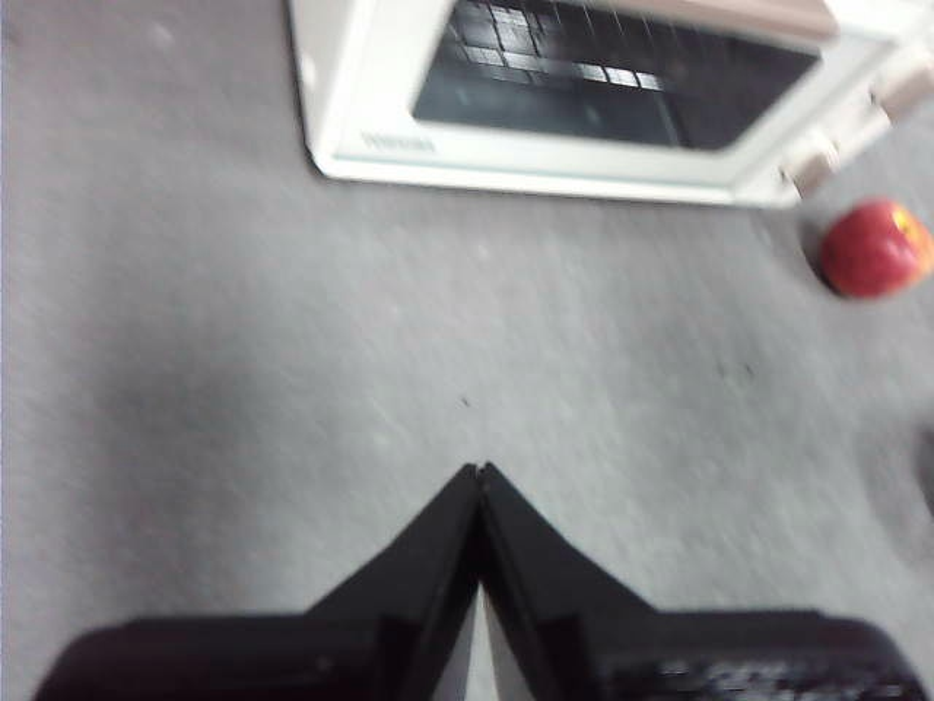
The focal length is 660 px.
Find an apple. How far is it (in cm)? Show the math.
Location: (874, 250)
Endpoints: (847, 211), (899, 289)
Size in the image = sqrt((899 - 847)^2 + (289 - 211)^2) = 94 px
True size ≈ 7.0 cm
Depth = focal length * true size / size in the image = 660 * 7.0 / 94 = 49.1 cm
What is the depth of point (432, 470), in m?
0.35
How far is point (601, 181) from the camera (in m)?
0.44
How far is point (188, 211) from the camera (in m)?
0.36
